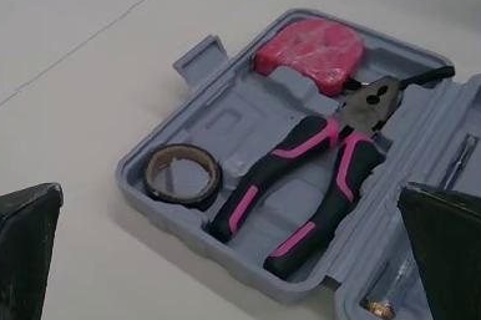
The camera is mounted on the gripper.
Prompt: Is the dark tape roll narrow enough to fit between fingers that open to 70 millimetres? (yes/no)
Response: yes

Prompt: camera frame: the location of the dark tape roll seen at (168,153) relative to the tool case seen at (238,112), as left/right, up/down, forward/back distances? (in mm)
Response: 41 millimetres left; 25 millimetres down; 25 millimetres back

